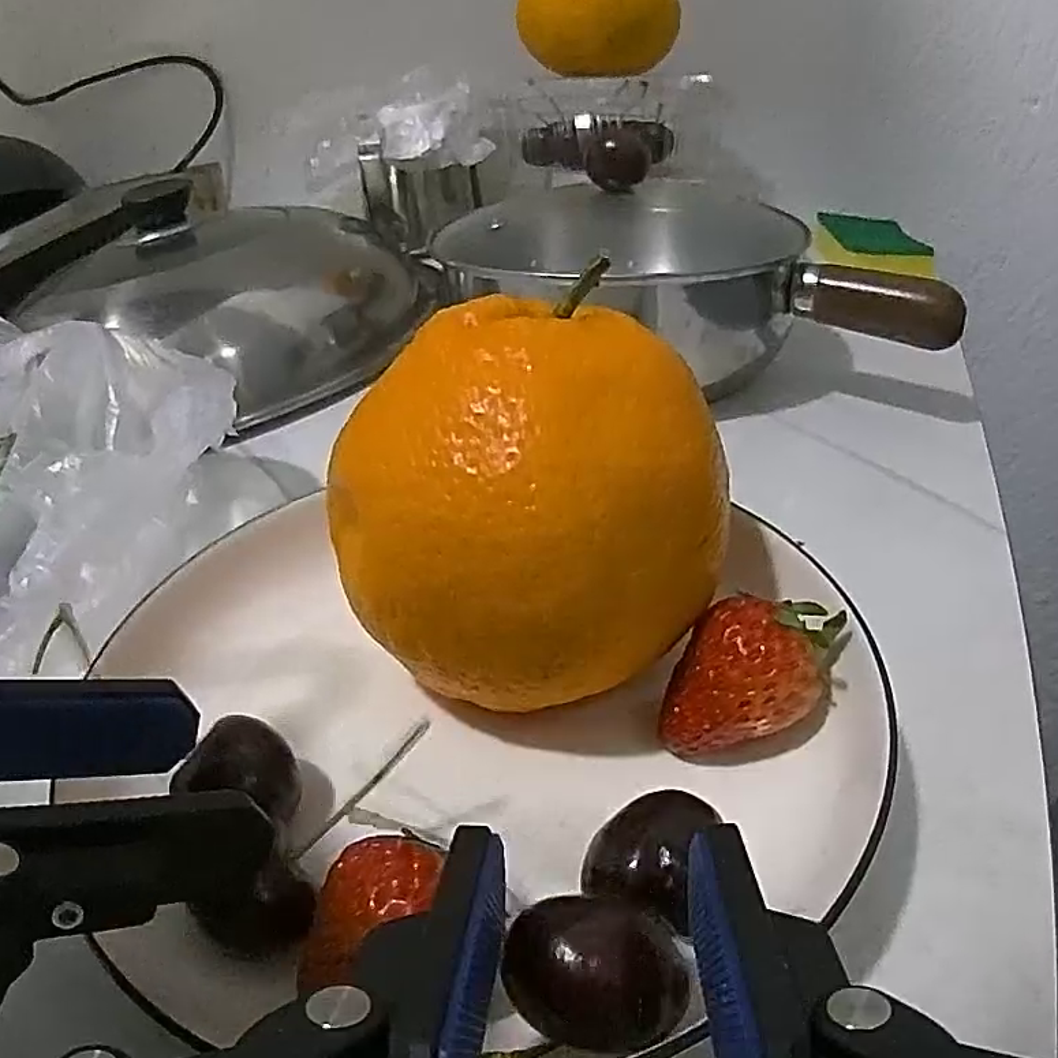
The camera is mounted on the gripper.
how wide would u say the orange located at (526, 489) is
8.4 cm
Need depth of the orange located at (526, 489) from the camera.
15.1 cm
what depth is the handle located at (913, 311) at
29.9 cm
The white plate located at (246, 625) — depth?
22.1 cm
